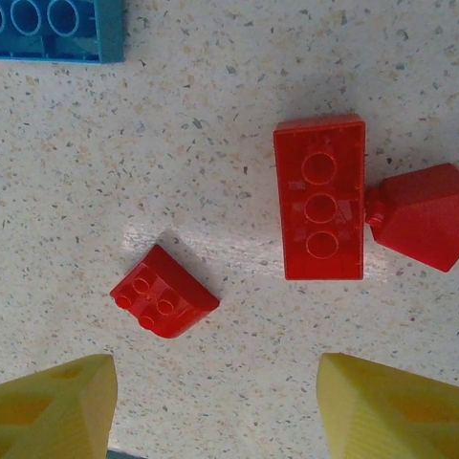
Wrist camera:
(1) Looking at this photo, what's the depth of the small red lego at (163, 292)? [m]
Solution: I'd say 0.186 m.
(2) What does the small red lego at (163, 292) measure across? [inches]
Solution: About 1.7 in, judging by the image.
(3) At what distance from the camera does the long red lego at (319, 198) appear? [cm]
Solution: The depth is 14.4 cm.
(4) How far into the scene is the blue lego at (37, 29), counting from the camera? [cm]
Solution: I'd estimate 14.1 cm.
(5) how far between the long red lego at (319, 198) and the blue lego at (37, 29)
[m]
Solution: It comes to 0.125 m.
